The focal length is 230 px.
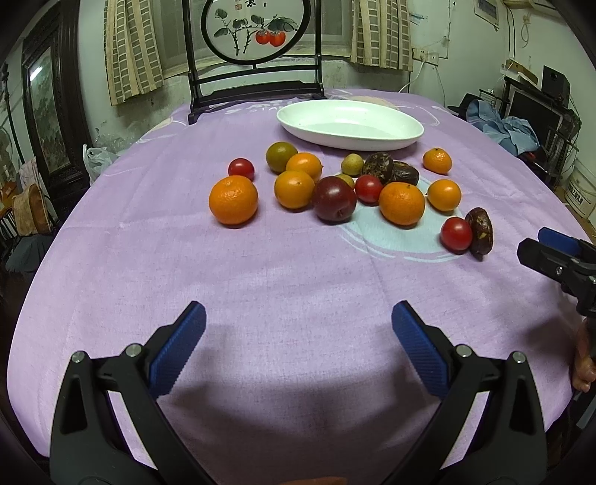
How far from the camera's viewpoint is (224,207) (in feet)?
0.606

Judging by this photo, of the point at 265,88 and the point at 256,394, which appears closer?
the point at 256,394

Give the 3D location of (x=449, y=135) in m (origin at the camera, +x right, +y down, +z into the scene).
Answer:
(0.314, -0.210, 0.366)

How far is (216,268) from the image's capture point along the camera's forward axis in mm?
167

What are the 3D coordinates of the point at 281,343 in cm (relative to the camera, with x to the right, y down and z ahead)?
(-1.0, 6.2, 12.5)

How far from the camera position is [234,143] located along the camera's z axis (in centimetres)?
33.7

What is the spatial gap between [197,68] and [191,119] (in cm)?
74.3

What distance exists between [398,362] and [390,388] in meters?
0.017

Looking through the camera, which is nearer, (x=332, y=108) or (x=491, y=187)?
(x=491, y=187)

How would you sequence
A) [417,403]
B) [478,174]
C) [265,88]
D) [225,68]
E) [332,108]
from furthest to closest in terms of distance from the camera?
[225,68]
[265,88]
[332,108]
[478,174]
[417,403]

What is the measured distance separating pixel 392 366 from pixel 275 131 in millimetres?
378

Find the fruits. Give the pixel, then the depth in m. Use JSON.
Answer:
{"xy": [333, 194], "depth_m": 0.180}

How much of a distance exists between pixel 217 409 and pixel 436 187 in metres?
0.261

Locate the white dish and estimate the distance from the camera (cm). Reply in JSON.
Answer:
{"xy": [350, 125], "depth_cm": 38.3}

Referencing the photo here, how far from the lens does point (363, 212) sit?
208mm

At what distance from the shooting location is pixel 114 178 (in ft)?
0.904

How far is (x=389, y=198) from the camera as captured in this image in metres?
0.186

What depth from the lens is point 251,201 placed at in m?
0.192

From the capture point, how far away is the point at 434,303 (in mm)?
136
